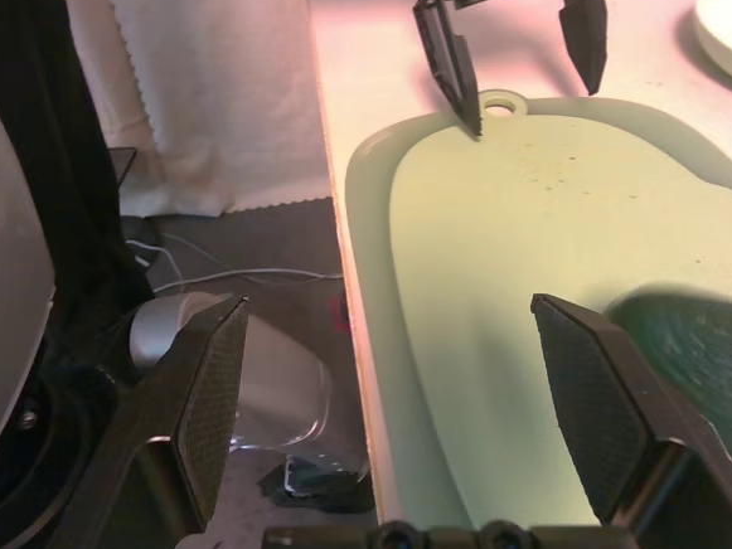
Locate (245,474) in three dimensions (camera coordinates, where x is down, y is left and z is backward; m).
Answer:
(0.373, 0.226, -0.910)

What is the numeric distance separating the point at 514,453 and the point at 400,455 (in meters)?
0.044

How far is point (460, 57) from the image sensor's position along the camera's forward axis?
0.908 ft

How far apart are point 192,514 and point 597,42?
0.319m

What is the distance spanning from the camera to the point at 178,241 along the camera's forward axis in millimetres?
1319

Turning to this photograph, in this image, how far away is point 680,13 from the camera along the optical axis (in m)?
0.404

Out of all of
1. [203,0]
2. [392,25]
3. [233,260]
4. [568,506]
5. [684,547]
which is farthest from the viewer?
[233,260]

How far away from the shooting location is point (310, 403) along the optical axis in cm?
44.1

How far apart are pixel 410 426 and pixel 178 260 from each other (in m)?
1.195

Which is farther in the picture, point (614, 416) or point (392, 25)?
point (392, 25)

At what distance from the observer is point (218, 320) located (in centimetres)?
11.0

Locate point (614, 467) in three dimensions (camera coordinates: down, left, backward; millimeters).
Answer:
(34, -44, -87)

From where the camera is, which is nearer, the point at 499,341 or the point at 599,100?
the point at 499,341

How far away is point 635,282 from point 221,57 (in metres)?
1.144

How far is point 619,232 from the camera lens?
0.257 meters

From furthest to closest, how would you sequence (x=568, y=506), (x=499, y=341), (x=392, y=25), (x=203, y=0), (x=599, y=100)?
1. (x=203, y=0)
2. (x=392, y=25)
3. (x=599, y=100)
4. (x=499, y=341)
5. (x=568, y=506)

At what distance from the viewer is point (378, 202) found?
0.282 metres

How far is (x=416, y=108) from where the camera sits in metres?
0.337

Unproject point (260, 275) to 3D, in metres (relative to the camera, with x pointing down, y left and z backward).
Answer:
(0.001, 0.269, -1.250)

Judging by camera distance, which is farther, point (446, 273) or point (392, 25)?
point (392, 25)

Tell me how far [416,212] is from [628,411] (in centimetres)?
19.8

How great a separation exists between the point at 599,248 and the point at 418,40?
240 millimetres

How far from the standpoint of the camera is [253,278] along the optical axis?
1240mm
